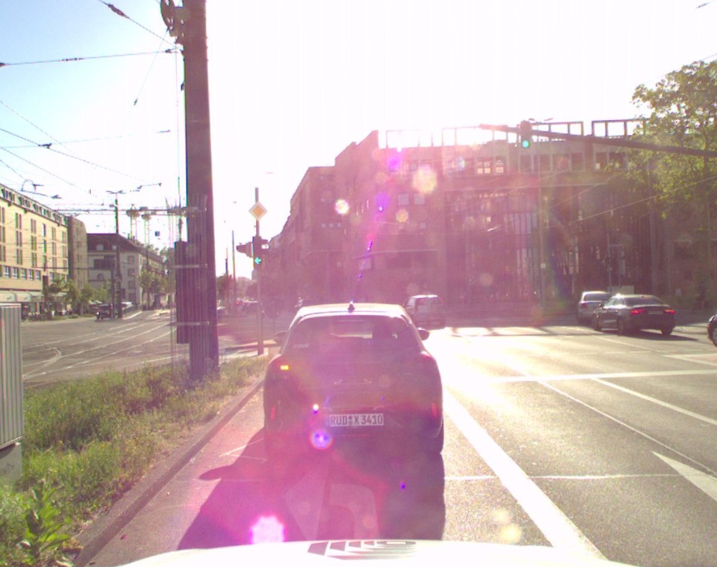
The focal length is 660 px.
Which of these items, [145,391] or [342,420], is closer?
[342,420]

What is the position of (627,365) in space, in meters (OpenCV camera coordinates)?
(5.43, 1.64, 13.44)

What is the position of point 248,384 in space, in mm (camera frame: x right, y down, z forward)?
(-1790, 1633, 10724)

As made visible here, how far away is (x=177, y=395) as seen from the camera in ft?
29.2

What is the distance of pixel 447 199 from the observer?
7598 cm

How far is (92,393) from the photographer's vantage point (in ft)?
36.2

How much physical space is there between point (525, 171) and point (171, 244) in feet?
224

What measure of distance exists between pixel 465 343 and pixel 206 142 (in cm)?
1130

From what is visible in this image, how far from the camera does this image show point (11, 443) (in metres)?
5.11

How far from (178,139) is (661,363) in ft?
34.0

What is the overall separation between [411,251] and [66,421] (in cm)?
6880

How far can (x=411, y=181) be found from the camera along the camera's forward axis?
75667mm

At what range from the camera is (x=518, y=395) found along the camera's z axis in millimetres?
9700

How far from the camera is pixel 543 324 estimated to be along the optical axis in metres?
30.6

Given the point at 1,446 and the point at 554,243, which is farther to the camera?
the point at 554,243

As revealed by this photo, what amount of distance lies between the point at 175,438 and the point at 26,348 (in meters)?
1.91

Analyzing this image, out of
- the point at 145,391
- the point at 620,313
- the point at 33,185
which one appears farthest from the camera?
the point at 620,313

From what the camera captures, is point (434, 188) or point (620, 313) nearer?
point (620, 313)

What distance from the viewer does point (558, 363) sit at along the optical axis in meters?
14.1

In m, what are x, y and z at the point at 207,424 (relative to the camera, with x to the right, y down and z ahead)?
(-1.68, 1.55, 7.32)

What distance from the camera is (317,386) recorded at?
583 centimetres

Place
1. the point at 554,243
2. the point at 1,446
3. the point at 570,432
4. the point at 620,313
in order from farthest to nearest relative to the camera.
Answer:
the point at 554,243, the point at 620,313, the point at 570,432, the point at 1,446

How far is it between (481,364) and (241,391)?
6.09 meters
